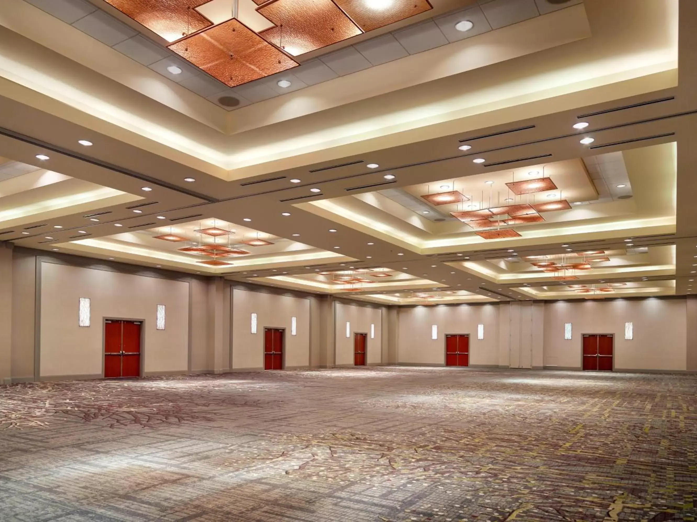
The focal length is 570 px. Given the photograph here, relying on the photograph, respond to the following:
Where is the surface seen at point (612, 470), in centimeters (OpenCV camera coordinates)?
(328, 260, 708)

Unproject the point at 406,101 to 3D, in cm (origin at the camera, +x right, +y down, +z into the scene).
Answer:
(96, -263, 939)

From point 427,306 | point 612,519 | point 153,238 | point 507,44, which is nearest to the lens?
point 612,519

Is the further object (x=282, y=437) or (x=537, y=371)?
(x=537, y=371)

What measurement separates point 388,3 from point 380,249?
14076 mm

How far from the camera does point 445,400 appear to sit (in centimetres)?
1548

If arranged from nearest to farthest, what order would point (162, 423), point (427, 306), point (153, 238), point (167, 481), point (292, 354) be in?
point (167, 481) < point (162, 423) < point (153, 238) < point (292, 354) < point (427, 306)

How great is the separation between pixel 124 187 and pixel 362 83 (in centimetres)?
631

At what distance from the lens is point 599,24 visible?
7.15 m

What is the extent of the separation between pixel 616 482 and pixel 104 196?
513 inches

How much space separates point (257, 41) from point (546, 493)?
227 inches

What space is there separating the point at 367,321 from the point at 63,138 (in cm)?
3267

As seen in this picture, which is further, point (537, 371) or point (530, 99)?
point (537, 371)

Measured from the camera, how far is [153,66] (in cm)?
872

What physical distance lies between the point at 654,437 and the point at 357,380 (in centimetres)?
1510

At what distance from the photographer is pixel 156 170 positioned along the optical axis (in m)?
11.1

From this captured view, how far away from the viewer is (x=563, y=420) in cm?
1164

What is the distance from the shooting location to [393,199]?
1636 centimetres

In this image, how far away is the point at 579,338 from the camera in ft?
121

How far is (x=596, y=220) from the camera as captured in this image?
56.6ft

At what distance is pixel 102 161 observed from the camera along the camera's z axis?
1067 cm

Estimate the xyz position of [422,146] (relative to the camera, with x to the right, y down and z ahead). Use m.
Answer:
(1.25, -1.94, 9.60)
